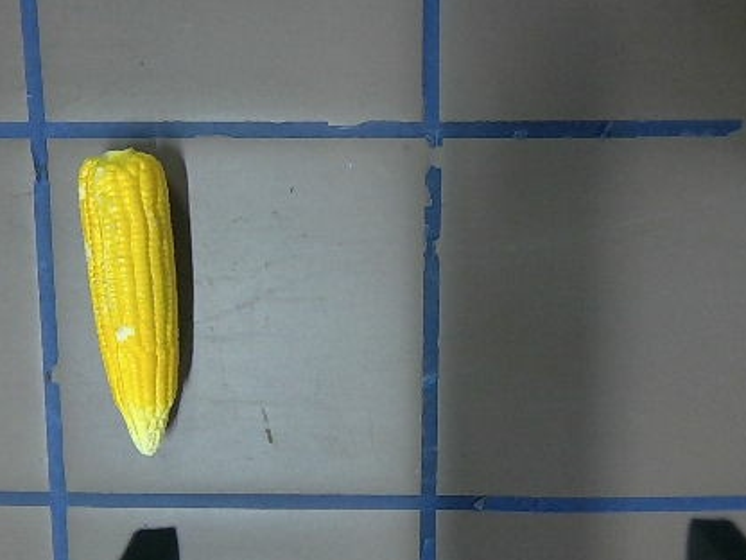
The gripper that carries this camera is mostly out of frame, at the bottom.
L/R of the corn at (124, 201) w.r.t. gripper	Left.
gripper approach distance the corn	314 mm.
the corn vertical alignment error from the gripper axis, hand camera	Up 49 mm.
